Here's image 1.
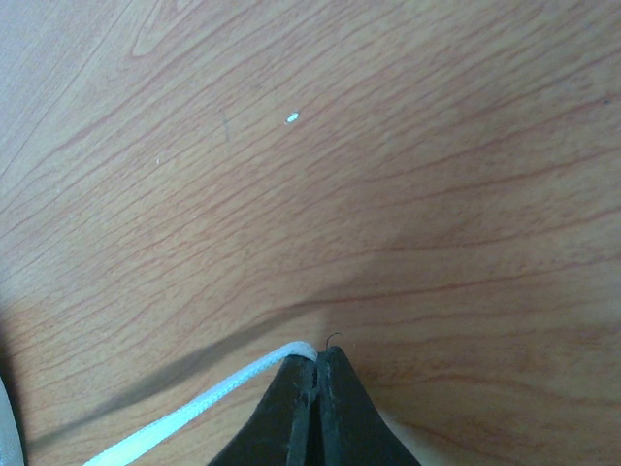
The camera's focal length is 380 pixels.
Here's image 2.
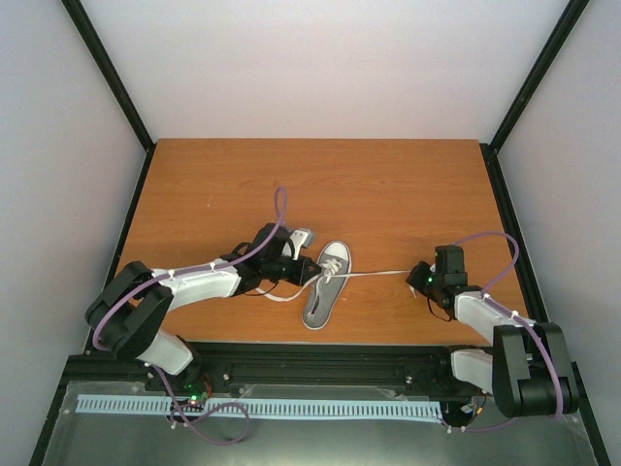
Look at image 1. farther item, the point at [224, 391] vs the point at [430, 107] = the point at [224, 391]
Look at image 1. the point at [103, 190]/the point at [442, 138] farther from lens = the point at [103, 190]
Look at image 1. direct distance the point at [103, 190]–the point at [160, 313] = 58 millimetres
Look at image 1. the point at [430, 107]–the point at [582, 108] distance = 30 millimetres
